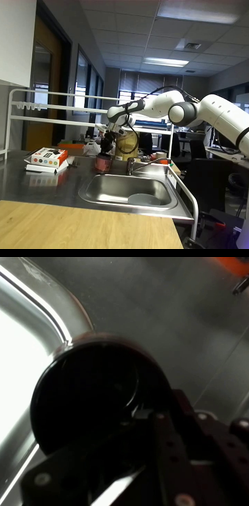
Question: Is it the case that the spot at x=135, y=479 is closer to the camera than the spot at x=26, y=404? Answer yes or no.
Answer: Yes.

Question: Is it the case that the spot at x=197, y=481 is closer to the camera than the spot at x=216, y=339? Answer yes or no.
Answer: Yes.

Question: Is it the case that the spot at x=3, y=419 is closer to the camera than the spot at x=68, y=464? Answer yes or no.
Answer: No.

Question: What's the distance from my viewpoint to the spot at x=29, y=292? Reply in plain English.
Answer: Depth: 24.3 cm.

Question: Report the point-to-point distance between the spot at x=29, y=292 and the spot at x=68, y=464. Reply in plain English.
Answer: The distance is about 20.4 cm.

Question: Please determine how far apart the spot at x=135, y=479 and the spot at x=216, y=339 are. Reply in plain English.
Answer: Approximately 23.9 cm.

